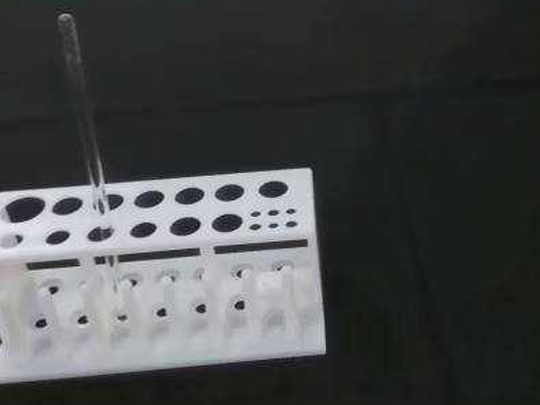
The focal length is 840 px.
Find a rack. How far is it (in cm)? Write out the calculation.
Position in the image: (154, 273)
Edge pixels: (138, 182), (155, 369)
Apparent size = sqrt((155 - 138)^2 + (369 - 182)^2) = 188 px
Actual size ≈ 13.3 cm
Distance = focal length * actual size / apparent size = 840 * 13.3 / 188 = 59.4 cm
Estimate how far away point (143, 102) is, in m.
0.867
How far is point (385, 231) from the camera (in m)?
0.697
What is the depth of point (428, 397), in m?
0.563
